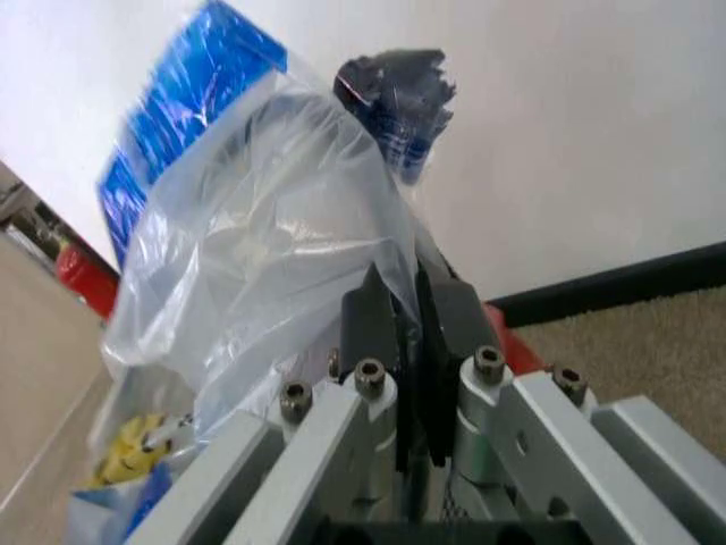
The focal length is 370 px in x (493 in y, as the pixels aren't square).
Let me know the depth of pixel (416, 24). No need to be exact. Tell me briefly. The distance from the camera to pixel (416, 24) is 37 cm.
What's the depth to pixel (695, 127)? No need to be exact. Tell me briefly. The distance between the lens and pixel (695, 127) is 36 cm.
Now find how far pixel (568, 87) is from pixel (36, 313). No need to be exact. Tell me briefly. Between pixel (36, 313) and pixel (568, 87), the distance is 210 cm.
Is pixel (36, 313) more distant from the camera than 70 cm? Yes
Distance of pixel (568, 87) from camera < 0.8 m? Yes
